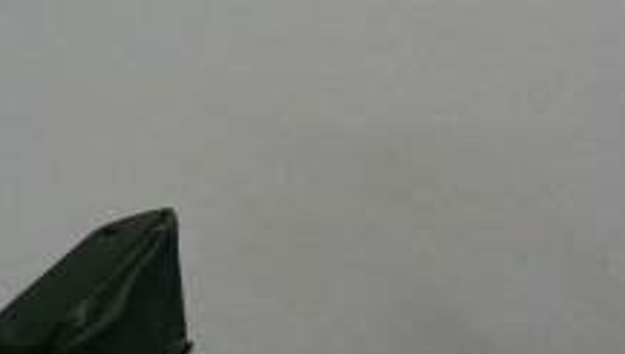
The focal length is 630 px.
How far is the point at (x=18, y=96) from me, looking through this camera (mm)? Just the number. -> 211
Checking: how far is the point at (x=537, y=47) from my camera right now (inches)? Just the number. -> 7.9
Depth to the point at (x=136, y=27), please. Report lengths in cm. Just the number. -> 22.9
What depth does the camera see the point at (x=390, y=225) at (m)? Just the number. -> 0.163
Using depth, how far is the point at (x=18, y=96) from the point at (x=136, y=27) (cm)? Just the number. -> 4.5
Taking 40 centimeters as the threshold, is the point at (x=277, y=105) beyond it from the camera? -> no
